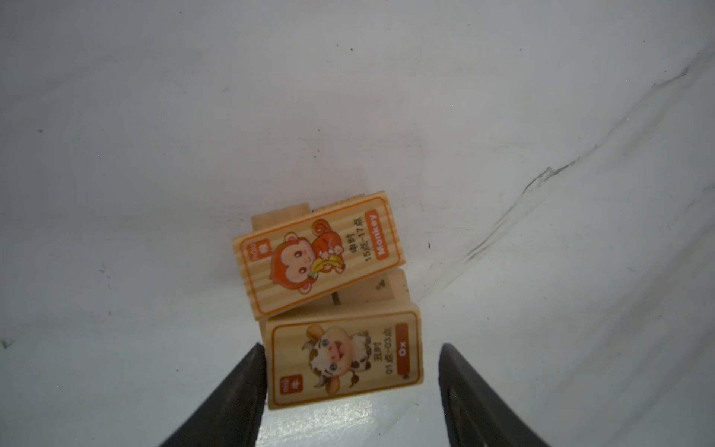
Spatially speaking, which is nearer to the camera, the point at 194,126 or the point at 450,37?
the point at 194,126

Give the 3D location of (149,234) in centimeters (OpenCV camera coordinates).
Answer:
(-10.9, 0.9, 13.4)

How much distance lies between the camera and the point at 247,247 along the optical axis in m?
0.09

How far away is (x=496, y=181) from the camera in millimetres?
179

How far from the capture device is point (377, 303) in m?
0.11

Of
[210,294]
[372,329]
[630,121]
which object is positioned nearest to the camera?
[372,329]

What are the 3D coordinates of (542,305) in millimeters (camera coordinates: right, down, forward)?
(136, 60, 182)

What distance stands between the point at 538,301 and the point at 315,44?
22.4cm

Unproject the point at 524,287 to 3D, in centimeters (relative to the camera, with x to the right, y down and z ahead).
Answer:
(12.2, 4.7, 17.9)

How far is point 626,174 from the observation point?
20.3cm

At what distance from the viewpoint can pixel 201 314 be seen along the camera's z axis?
13.8cm

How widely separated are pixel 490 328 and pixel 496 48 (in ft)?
0.61

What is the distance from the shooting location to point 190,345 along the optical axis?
136 mm

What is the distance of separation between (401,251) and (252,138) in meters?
0.11

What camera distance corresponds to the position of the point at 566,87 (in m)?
0.20

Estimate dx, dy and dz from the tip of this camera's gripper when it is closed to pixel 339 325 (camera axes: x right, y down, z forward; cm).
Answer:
(-0.5, -1.3, 0.0)

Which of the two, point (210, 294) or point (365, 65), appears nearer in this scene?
point (210, 294)

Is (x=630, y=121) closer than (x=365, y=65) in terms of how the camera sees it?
No

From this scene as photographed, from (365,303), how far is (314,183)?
7.5 centimetres

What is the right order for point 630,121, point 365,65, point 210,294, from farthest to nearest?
point 630,121, point 365,65, point 210,294

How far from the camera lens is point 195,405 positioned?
13.5cm

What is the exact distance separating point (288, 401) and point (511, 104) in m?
0.22

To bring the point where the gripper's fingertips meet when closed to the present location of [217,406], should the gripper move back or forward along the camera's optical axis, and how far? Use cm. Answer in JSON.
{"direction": "back", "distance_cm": 2.8}

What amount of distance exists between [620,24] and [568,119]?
0.10 meters

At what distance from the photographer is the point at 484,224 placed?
0.574 feet

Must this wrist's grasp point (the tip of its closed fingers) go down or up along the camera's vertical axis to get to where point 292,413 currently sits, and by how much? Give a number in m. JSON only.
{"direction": "down", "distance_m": 0.055}

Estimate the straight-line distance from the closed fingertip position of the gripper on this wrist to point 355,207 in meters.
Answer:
0.05
